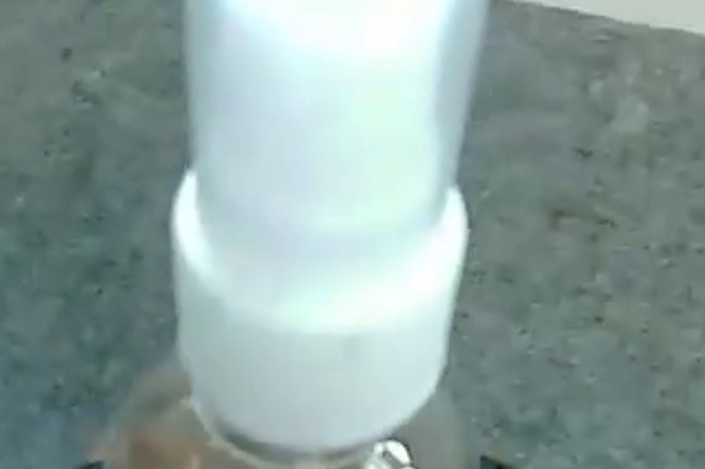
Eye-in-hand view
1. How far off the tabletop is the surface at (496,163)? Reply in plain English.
It's 0.00m up.
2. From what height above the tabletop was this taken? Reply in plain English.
The camera is at 0.19m.
